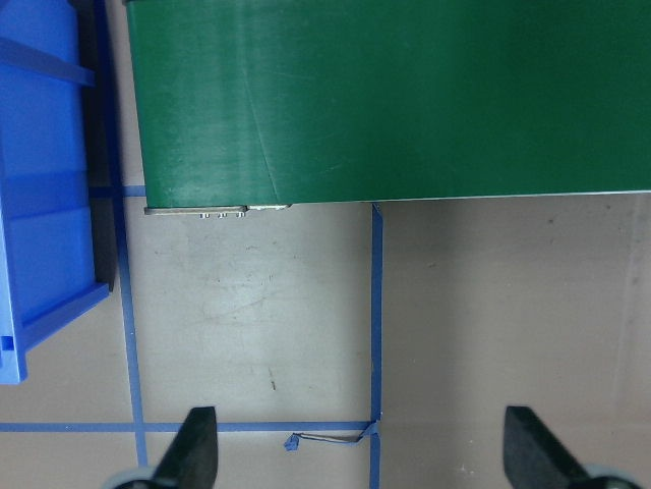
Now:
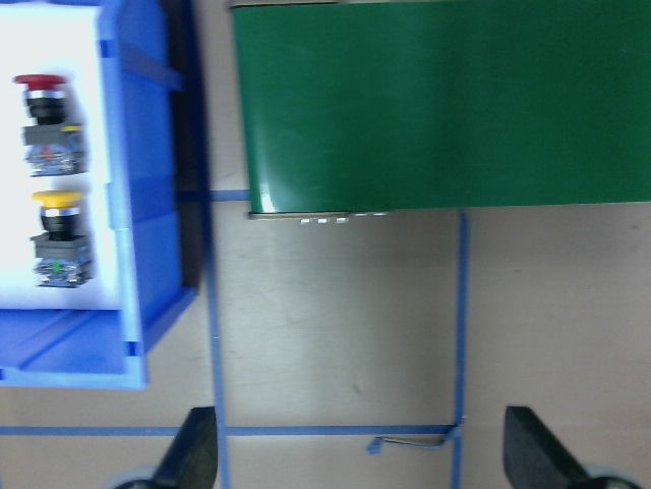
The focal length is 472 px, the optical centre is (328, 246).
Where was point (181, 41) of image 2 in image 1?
[89, 37]
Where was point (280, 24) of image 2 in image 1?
[170, 20]
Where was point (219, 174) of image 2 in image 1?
[132, 170]
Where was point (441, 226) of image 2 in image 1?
[353, 223]
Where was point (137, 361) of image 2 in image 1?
[15, 355]
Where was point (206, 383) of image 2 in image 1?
[124, 379]
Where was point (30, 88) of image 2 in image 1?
out of view
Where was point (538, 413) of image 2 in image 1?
[456, 410]
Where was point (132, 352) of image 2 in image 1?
[10, 347]
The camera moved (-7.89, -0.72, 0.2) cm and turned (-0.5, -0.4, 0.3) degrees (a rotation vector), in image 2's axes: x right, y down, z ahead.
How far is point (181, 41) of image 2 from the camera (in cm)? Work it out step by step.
Match in image 1: (89, 37)
Lens distortion: small
With the camera's turn undone = (89, 37) rotated by (0.5, 0.4, -0.3) degrees = (91, 34)
Parallax in x = 91 - 181 = -90 px
Pixels from centre = 91 - 328 = -237 px
Depth = (focal length * move right - pixels from centre * move ahead) / parallax = (472 * (-7.89) - (-237) * 0.2) / (-90) = (-3724.08 - (-47.4)) / (-90) = -3676.68 / (-90) = 40.9 cm
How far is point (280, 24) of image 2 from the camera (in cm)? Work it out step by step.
Match in image 1: (170, 20)
Lens distortion: small
With the camera's turn undone = (170, 20) rotated by (0.5, 0.4, -0.3) degrees = (172, 16)
Parallax in x = 172 - 280 = -108 px
Pixels from centre = 172 - 328 = -156 px
Depth = (focal length * move right - pixels from centre * move ahead) / parallax = (472 * (-7.89) - (-156) * 0.2) / (-108) = (-3724.08 - (-31.2)) / (-108) = -3692.88 / (-108) = 34.2 cm
